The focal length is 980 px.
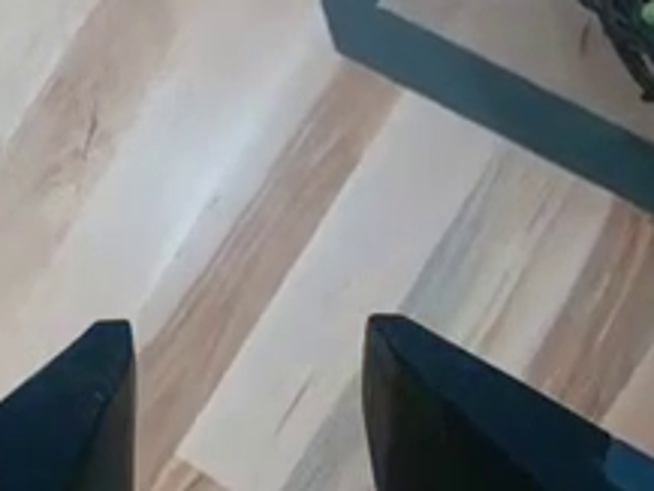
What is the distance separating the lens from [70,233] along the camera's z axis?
409 mm

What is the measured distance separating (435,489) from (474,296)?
32.2cm

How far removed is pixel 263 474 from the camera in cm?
40.4

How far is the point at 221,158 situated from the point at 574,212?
0.143 meters

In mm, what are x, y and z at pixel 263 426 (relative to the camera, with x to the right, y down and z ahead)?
(-28, 74, 405)

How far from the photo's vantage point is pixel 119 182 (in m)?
0.410

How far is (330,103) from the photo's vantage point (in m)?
0.412

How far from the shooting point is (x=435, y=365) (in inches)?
3.73

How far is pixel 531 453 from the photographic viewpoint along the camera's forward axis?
0.077m

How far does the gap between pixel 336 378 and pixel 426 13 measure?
0.155m

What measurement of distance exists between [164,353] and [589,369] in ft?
0.553

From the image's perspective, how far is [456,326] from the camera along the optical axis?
1.337ft

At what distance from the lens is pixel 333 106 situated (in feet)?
1.352

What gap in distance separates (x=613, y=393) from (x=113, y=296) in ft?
0.664

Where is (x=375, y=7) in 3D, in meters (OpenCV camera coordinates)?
(0.019, -0.100, 0.414)

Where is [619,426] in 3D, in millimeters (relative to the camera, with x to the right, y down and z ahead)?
(110, 69, 405)

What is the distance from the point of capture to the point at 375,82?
1.354 feet
